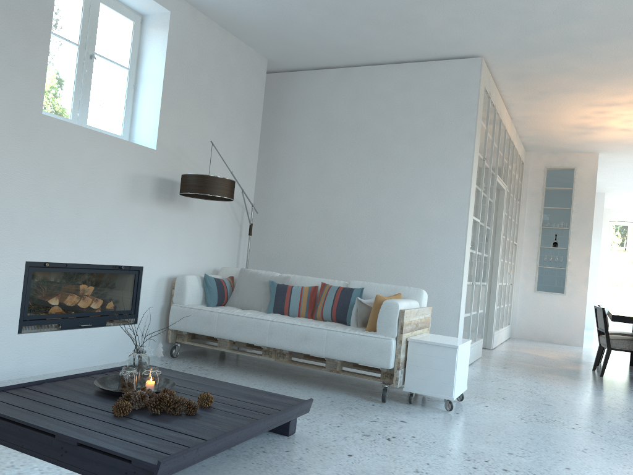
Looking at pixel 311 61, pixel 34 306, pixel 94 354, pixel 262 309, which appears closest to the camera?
pixel 34 306

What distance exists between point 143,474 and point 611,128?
778cm

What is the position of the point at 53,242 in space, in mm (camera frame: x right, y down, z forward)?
(-1889, -12, 3937)

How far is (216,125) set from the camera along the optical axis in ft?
18.1

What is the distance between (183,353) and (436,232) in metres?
2.78

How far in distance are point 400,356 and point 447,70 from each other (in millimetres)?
3188

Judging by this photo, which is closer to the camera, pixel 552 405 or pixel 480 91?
pixel 552 405

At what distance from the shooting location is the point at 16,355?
12.3ft

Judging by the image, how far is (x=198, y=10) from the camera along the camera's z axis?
16.9 ft

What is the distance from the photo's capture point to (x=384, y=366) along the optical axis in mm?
4009

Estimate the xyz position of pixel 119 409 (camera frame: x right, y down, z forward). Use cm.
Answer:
(-91, 76, 253)

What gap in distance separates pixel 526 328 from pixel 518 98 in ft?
14.3

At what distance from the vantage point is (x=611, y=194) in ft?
42.7

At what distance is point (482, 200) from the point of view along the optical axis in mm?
6169

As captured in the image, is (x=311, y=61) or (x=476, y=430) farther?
(x=311, y=61)

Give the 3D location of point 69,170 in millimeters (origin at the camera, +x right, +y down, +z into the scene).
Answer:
(-1809, -542, 4016)

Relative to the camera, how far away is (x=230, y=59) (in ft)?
18.5

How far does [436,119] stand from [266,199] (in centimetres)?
218

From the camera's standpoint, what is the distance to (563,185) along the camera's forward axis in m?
9.33

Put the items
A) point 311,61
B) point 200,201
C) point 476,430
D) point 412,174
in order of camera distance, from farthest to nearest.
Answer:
1. point 311,61
2. point 412,174
3. point 200,201
4. point 476,430

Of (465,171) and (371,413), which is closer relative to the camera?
(371,413)

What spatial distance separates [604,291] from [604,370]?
34.3ft

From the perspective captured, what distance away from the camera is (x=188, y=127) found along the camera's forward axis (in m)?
5.15
